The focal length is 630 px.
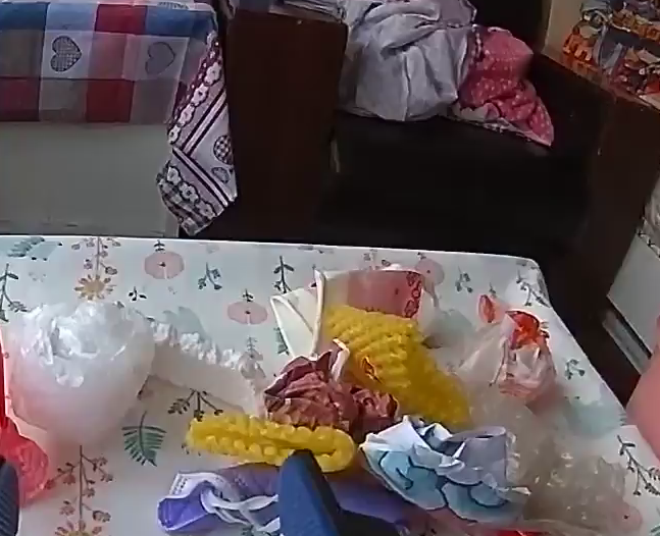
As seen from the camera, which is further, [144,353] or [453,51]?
[453,51]

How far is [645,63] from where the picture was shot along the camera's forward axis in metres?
1.49

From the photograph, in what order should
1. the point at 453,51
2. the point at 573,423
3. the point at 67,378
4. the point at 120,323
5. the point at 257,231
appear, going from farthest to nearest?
the point at 453,51
the point at 257,231
the point at 573,423
the point at 120,323
the point at 67,378

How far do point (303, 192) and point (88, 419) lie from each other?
32.93 inches

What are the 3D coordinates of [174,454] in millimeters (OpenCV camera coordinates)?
(-66, 83, 263)

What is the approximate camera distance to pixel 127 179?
1.04m

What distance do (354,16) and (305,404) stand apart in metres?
1.21

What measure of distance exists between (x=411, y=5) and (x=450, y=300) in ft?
3.23

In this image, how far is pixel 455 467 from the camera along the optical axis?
0.20 meters

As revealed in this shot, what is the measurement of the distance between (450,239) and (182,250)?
2.708ft

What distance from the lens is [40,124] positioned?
0.95 meters

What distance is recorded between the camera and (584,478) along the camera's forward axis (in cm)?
26.5

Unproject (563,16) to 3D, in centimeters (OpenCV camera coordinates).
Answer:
(69.1, -68.8, 158.4)

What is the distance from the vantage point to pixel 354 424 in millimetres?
247

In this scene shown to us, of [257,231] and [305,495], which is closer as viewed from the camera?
[305,495]

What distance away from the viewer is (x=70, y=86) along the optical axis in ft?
2.96

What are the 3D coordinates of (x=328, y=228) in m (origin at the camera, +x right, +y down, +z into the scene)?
(-0.001, -0.067, 1.089)

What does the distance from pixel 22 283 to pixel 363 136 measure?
0.80 m

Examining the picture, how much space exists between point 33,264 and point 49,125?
72.2cm

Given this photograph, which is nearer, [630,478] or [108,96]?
[630,478]

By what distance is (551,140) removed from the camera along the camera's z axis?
1.30 metres

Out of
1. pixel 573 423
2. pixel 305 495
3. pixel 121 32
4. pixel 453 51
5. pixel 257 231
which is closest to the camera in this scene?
pixel 305 495

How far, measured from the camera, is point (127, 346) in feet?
0.78
